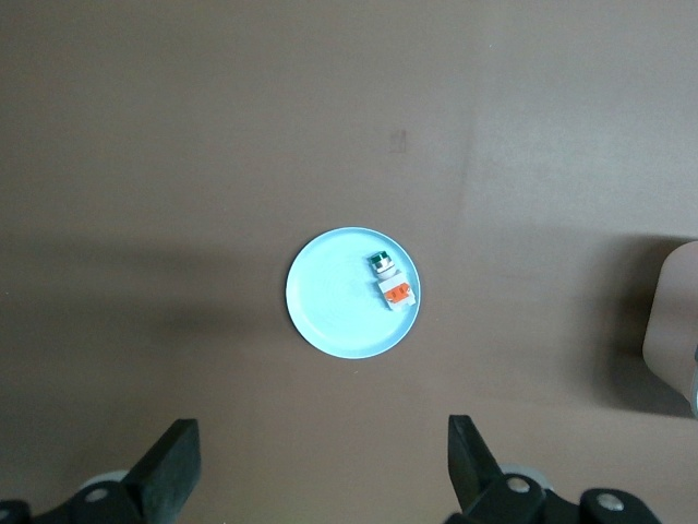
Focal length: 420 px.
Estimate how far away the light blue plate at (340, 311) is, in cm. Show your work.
Actual size ≈ 18.5 cm
Opposite edges: (286, 293), (420, 293)
Size in pixels = 420 - 286 = 134 px
Distance = focal length · actual size / size in pixels = 420 · 18.5 / 134 = 58.0 cm
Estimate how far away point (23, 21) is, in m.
0.547
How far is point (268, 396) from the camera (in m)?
0.624
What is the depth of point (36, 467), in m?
0.652
